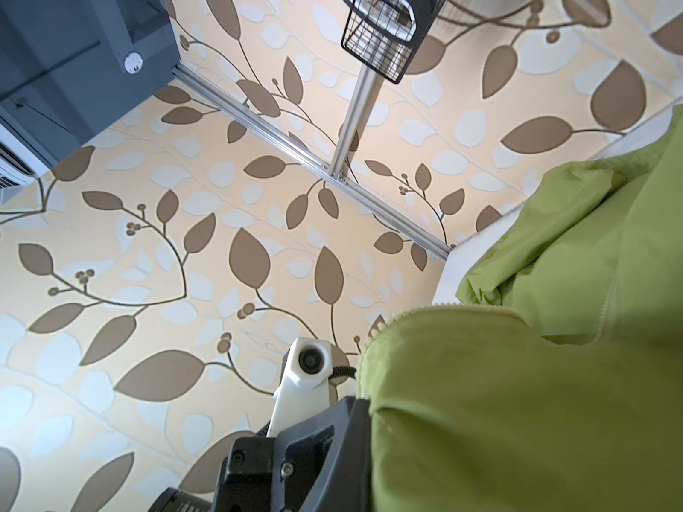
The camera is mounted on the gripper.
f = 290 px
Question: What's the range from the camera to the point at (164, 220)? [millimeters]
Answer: approximately 749 mm

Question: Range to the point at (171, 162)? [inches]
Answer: approximately 31.5 in

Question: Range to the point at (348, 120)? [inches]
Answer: approximately 26.6 in

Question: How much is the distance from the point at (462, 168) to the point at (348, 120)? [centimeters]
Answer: approximately 28.9 cm

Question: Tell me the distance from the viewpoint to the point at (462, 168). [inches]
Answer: approximately 24.9 in

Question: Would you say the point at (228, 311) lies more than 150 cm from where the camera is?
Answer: no

